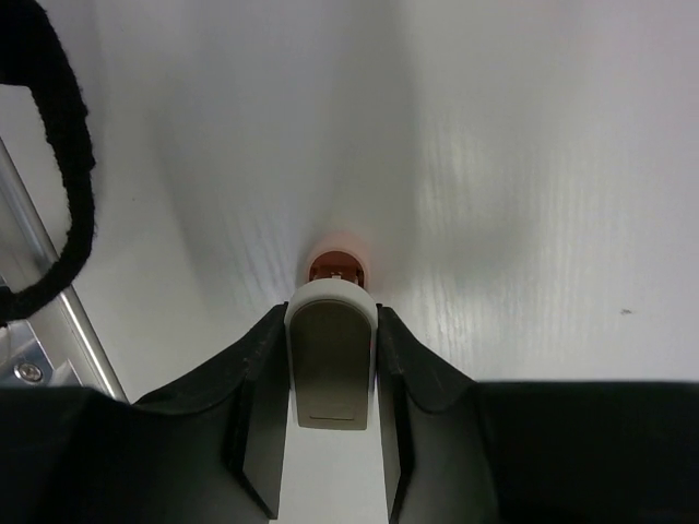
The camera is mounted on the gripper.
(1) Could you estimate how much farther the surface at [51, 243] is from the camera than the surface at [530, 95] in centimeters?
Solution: 2.8 cm behind.
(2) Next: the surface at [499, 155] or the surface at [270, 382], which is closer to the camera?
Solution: The closer one is the surface at [270, 382].
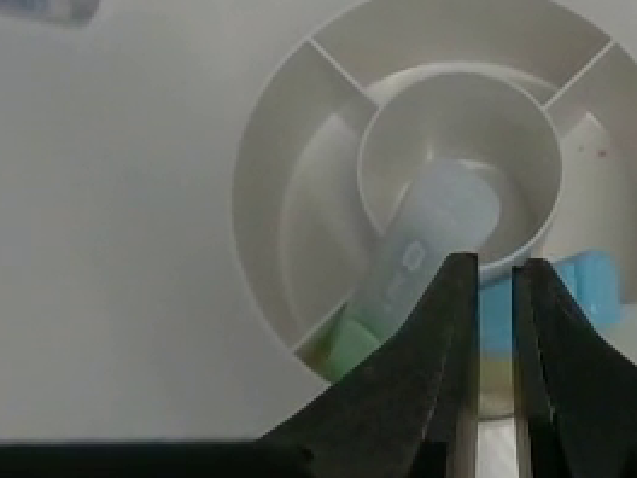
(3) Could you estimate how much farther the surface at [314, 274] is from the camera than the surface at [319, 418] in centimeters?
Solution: 28.4 cm behind.
